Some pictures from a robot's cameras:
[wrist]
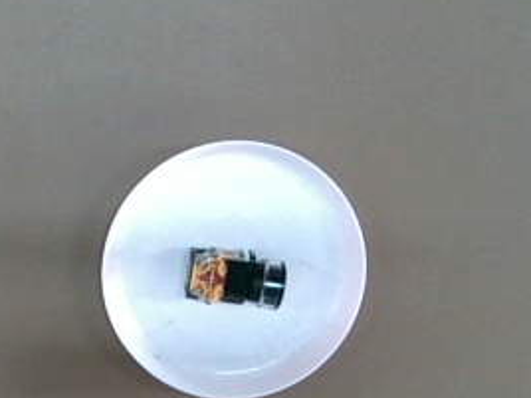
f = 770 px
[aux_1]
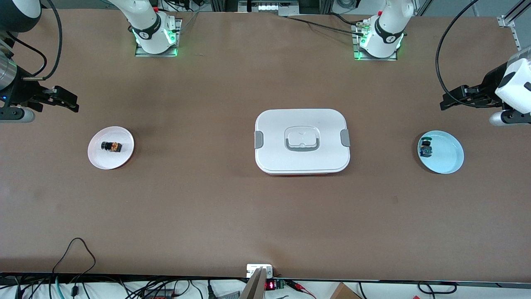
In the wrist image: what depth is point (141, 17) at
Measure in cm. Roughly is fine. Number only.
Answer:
52
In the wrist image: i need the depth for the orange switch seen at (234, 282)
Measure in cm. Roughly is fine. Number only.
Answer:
52
